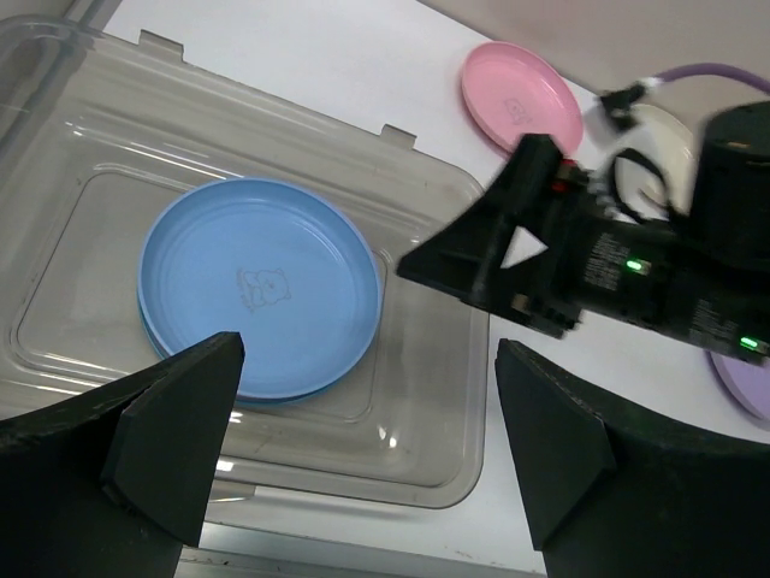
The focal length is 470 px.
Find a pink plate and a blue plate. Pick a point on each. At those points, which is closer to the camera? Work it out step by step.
Pink plate: at (514, 93), depth ≈ 67.8 cm
Blue plate: at (255, 258), depth ≈ 41.1 cm
Depths: 41.1 < 67.8
Closer: blue plate
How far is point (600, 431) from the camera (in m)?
0.077
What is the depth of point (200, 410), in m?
0.118
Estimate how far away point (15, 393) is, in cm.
33.6
